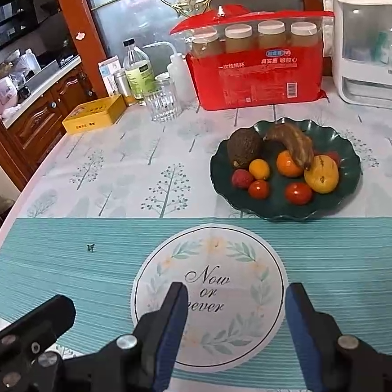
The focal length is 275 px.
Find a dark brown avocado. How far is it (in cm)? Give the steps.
Location: (243, 146)
Edge pixels: (229, 160), (258, 133)
Size in the image = sqrt((258 - 229)**2 + (160 - 133)**2) = 40 px
Physical size ~ 6.5 cm
Distance from the camera = focal length * physical size / size in the image = 275 * 6.5 / 40 = 44.7 cm
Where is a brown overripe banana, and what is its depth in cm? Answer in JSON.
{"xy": [291, 142], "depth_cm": 37.9}
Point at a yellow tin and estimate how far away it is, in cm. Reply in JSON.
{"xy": [95, 113], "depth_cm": 64.0}
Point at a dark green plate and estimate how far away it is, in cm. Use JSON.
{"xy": [347, 183], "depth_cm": 38.3}
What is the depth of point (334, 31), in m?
0.464
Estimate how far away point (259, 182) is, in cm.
39.9
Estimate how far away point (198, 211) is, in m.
0.418
